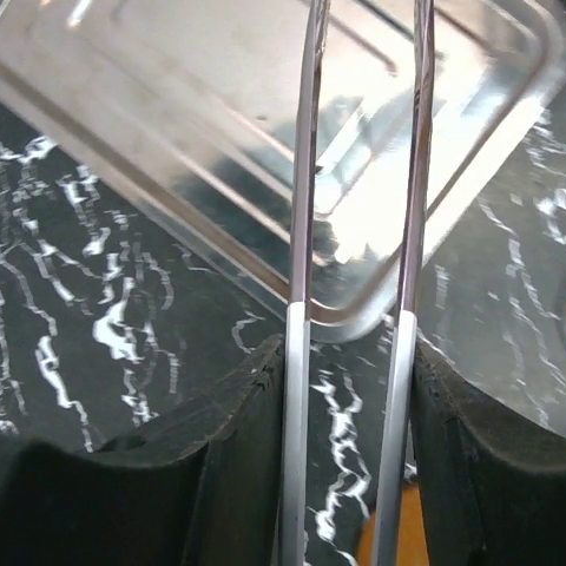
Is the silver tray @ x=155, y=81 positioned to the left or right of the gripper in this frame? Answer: Left.
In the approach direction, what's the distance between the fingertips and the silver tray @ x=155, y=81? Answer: 0.239 m.
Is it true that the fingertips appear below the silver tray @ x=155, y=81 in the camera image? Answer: Yes.
